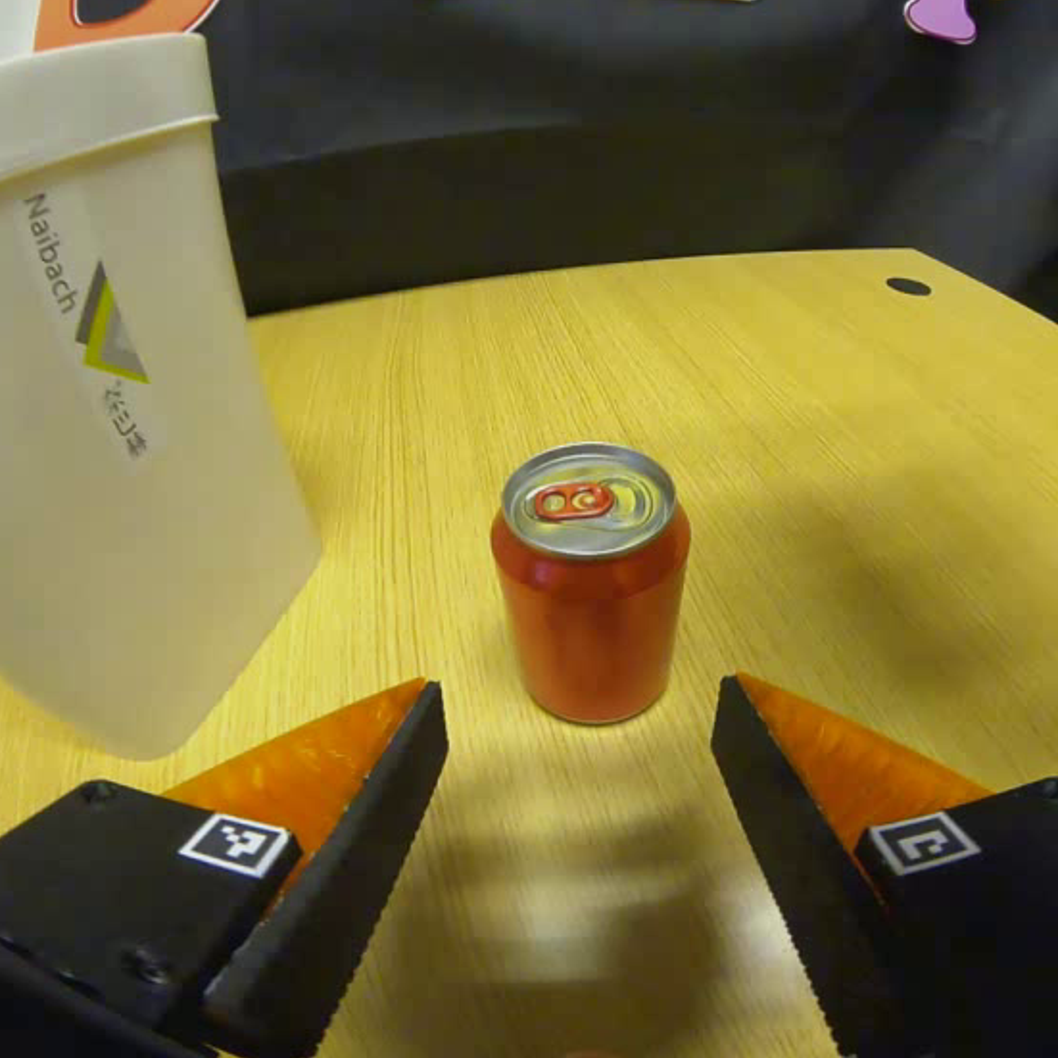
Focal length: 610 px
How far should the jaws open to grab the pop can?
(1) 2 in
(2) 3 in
1

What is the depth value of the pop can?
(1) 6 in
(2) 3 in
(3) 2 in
1

